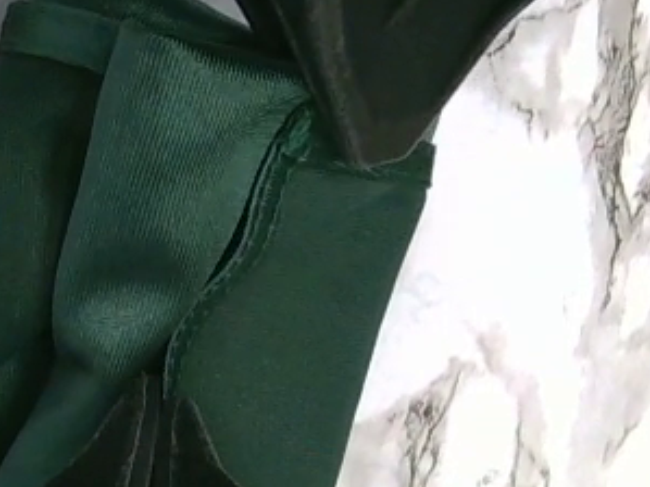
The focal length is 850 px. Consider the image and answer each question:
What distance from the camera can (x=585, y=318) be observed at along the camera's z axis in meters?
0.235

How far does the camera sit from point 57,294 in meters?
0.131

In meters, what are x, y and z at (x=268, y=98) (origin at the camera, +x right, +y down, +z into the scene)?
(-0.009, -0.022, 0.131)

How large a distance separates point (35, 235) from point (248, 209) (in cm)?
3.5

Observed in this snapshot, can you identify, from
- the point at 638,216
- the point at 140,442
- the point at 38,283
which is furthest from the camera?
the point at 638,216

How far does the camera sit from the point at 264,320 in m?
0.155

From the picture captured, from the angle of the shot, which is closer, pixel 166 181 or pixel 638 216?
pixel 166 181

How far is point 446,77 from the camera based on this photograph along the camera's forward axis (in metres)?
0.129

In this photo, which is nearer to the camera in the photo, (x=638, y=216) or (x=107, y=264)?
(x=107, y=264)

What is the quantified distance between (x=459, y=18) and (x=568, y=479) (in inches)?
6.27

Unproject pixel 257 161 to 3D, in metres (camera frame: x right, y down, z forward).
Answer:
(-0.011, -0.013, 0.136)

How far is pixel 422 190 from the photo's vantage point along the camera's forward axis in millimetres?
172

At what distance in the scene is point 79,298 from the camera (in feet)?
0.426

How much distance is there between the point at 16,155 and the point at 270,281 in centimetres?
5.0

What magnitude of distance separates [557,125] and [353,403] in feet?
0.304

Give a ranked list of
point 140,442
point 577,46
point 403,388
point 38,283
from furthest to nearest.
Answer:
point 577,46 > point 403,388 > point 38,283 > point 140,442

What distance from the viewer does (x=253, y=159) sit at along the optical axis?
0.135 meters

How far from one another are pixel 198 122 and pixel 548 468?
153 mm

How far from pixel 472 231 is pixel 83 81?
108 mm

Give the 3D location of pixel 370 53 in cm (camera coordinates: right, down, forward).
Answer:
(0.5, -2.4, 11.1)

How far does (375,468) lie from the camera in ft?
0.650

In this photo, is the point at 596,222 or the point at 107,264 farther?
the point at 596,222

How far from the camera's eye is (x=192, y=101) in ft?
0.412
